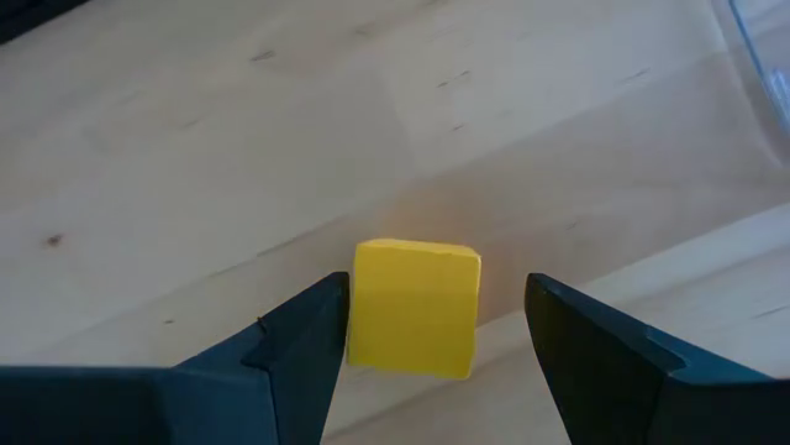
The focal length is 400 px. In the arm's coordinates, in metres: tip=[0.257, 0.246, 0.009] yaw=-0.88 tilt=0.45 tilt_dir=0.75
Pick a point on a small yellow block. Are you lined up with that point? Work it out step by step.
Small yellow block: pixel (414, 305)
Going straight down, the gripper lands at: (435, 295)
Gap right in the image ≈ -0.005 m
Gap up in the image ≈ -0.002 m
Image right, in the arm's axes = (cos(yaw), sin(yaw)) = (cos(-0.88), sin(-0.88)) = (0.637, -0.771)
Image up, in the arm's axes = (-sin(yaw), cos(yaw)) = (0.771, 0.637)
Move = gap right × image right + gap up × image up = -0.005 × (0.637, -0.771) + (-0.002) × (0.771, 0.637) = (-0.005, 0.003) m
Target = tip + move = (0.257, 0.246) + (-0.005, 0.003) = (0.252, 0.249) m
Distance to move = √((-0.005)² + 0.003²) = 0.006 m
Lined up (within 0.02 m)? 0.006 < 0.02, so yes
